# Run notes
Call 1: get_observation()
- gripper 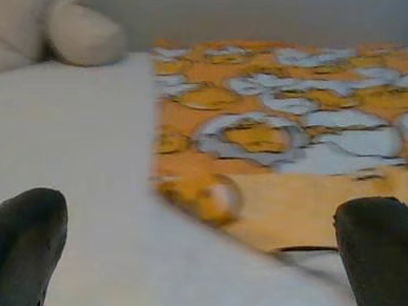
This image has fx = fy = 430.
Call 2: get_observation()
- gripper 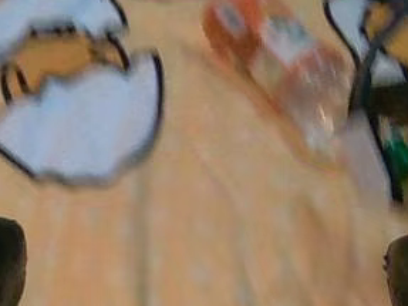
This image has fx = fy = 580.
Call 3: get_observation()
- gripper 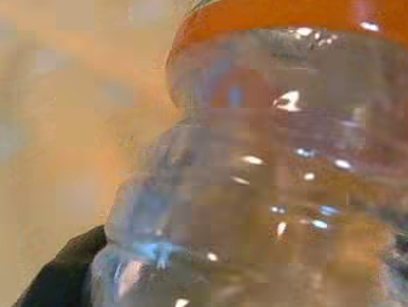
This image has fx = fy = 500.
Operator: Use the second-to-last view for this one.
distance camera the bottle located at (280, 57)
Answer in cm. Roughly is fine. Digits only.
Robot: 38
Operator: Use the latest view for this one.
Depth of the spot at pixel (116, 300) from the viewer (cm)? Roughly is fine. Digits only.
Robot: 7
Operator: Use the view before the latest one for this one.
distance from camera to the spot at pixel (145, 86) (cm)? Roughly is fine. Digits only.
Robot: 40
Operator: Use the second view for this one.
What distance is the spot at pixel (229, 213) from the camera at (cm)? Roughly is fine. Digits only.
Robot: 33
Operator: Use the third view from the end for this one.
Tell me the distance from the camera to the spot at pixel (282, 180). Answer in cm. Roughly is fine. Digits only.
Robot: 52
